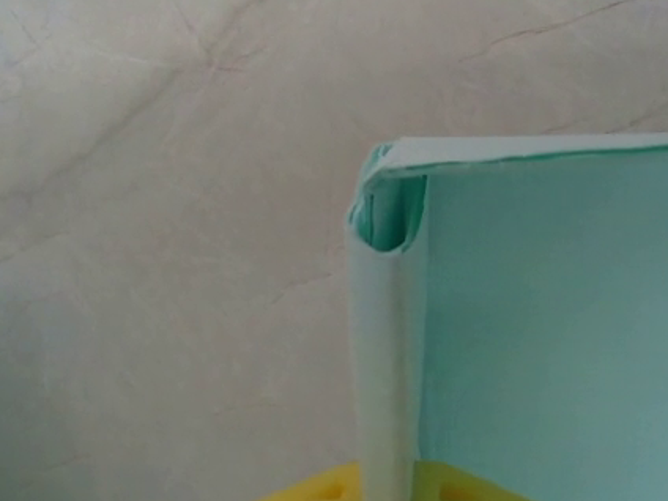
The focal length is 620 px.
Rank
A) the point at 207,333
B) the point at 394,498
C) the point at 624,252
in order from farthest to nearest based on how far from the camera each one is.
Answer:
the point at 207,333 → the point at 624,252 → the point at 394,498

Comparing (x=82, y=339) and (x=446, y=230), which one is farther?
(x=82, y=339)

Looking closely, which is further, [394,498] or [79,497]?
[79,497]

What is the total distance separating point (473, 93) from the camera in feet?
0.50

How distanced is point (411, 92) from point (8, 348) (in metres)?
0.12

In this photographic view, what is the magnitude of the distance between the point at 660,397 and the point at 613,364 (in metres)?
0.01

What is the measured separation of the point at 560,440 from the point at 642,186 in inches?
2.33

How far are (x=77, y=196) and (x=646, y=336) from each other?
145 millimetres

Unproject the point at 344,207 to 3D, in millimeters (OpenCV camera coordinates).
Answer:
(3, -11, 153)

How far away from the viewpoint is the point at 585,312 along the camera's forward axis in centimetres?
13.1

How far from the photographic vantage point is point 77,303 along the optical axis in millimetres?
163

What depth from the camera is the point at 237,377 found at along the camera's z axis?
5.86 inches

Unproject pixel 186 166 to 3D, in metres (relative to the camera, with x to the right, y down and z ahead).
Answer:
(-0.038, -0.022, 0.165)

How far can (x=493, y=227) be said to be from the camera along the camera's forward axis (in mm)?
138

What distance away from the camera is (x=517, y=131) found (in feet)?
0.48

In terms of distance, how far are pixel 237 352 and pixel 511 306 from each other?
0.215 ft

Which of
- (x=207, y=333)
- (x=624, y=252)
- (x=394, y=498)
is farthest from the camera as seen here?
(x=207, y=333)

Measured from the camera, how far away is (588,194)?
0.14 meters

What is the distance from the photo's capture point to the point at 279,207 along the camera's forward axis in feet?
0.51

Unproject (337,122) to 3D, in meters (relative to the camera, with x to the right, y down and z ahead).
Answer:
(0.001, -0.032, 0.158)

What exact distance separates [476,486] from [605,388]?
62 millimetres

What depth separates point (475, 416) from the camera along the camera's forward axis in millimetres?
132
